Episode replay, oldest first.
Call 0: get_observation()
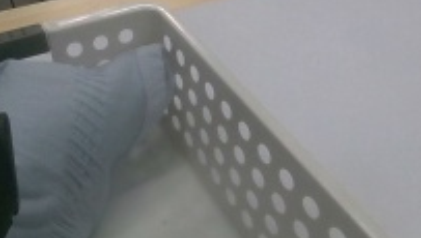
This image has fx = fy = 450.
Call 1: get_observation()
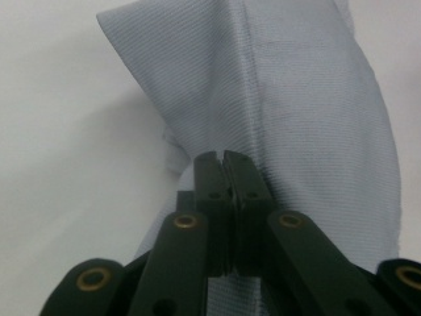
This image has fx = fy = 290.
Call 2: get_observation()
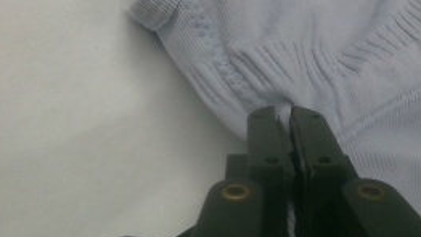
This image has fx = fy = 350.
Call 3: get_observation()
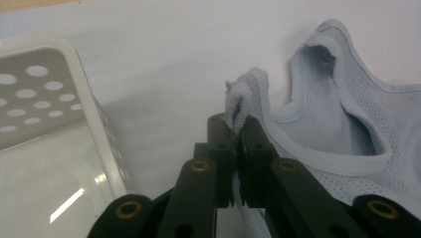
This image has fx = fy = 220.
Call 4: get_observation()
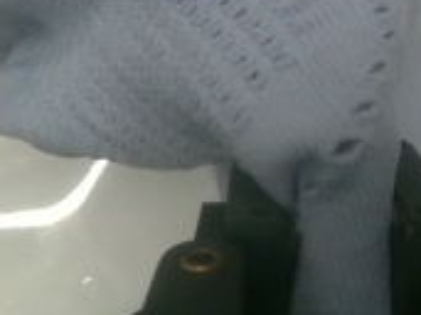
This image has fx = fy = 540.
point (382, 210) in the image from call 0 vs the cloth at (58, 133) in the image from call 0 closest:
The cloth at (58, 133) in the image from call 0
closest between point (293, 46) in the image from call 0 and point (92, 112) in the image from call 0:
Point (92, 112) in the image from call 0
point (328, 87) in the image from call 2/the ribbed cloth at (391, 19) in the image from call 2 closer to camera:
Point (328, 87) in the image from call 2
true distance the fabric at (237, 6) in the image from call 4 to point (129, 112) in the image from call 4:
2.5 cm
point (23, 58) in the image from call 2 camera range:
14.0 cm
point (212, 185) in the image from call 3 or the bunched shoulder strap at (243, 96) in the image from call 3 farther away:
The bunched shoulder strap at (243, 96) in the image from call 3
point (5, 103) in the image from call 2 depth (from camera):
13.3 cm
